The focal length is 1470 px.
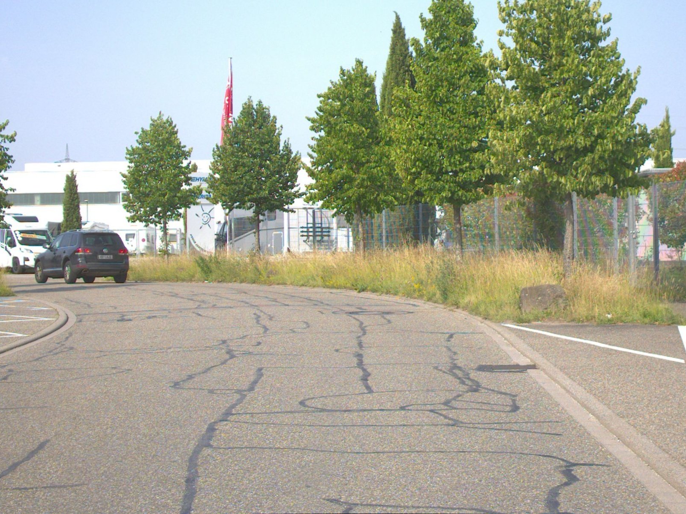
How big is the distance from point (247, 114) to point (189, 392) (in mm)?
41281

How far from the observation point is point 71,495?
330 inches

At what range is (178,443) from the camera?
10.3 metres

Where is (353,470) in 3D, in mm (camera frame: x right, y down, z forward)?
(65, 1312, 9087)

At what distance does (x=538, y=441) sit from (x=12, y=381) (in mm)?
6706

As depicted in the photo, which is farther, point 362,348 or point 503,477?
point 362,348

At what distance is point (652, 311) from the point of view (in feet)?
68.0

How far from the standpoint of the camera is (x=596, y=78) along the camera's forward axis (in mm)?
22411

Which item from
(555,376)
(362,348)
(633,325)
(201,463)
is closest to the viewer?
(201,463)

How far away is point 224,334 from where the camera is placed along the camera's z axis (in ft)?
67.2

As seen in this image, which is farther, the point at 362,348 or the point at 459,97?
the point at 459,97

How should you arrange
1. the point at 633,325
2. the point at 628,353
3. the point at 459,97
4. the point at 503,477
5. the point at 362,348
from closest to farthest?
the point at 503,477, the point at 628,353, the point at 362,348, the point at 633,325, the point at 459,97

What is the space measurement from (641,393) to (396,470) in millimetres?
4240

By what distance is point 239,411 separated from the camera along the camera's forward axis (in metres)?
11.9

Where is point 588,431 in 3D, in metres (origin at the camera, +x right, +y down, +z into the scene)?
(1.82, 1.30, 10.92)

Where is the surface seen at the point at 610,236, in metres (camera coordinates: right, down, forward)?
(5.55, -0.42, 30.45)

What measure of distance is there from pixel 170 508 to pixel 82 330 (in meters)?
14.8

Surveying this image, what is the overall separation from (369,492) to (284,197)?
3648 centimetres

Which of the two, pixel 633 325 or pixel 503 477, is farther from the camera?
pixel 633 325

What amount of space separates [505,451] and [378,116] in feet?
94.8

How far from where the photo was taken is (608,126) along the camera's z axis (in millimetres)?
22019

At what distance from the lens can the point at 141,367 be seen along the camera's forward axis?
16.0m

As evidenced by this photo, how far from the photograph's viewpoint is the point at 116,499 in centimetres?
823
